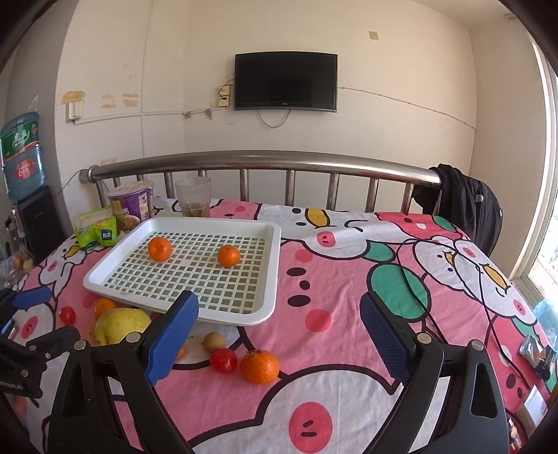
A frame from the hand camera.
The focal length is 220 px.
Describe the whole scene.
A table with a colourful patterned cover holds a white tray, with fruit in it and scattered around it. Black gripper fingers reach in from the bottom of the view. Behind the table there is a metal rail and a pale wall with a dark screen mounted on it.
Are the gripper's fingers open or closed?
The gripper is open.
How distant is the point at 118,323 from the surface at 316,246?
That's roughly 0.367 m.
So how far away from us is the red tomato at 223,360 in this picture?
Around 0.185 m.
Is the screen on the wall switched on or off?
The screen is dark and looks switched off.
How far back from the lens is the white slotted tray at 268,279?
Depth: 0.284 m.
